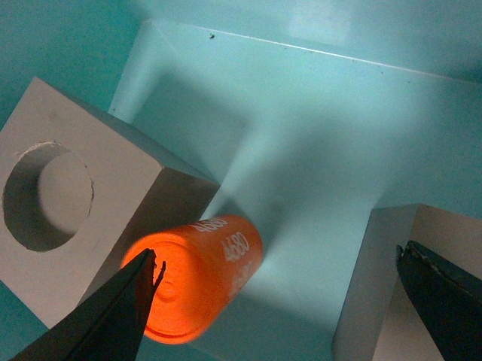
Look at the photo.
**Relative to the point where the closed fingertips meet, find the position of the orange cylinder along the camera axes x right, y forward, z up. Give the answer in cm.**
(-2.0, 2.6, -0.8)

